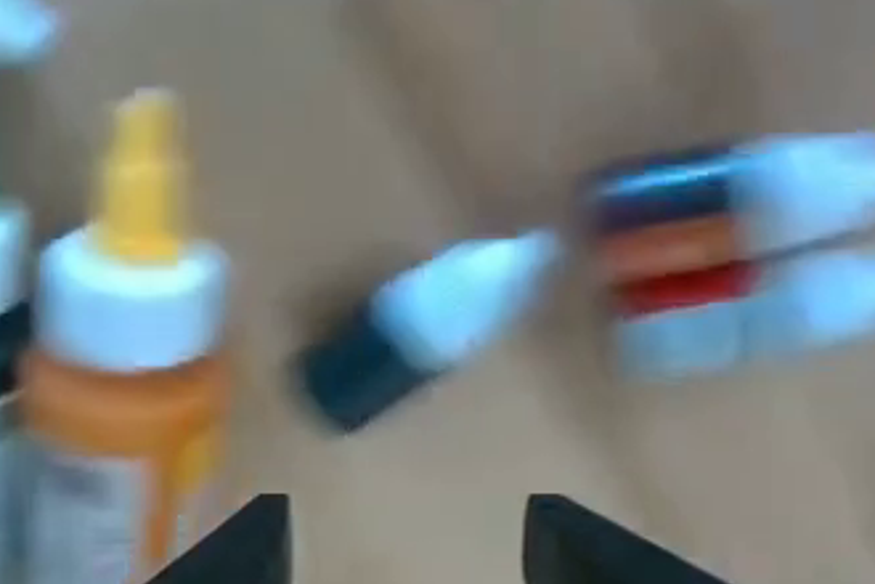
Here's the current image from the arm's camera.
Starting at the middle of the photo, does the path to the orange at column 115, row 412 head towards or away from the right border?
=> away from
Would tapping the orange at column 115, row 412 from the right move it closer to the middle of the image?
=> no
